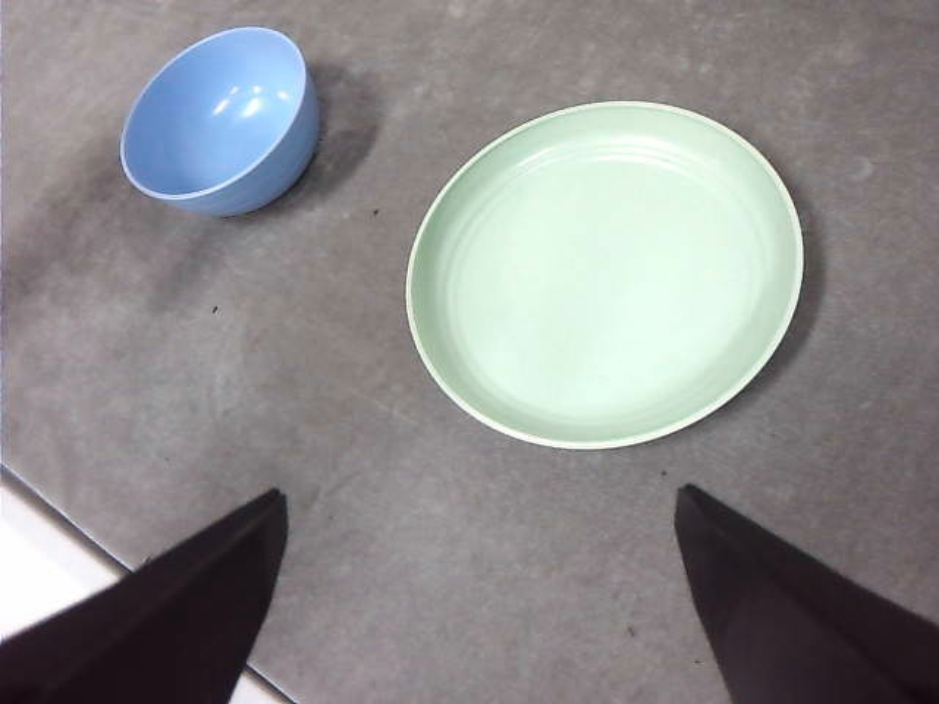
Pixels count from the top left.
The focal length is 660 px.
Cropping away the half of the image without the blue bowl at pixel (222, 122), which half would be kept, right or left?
left
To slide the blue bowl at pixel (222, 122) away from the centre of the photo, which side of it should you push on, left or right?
right
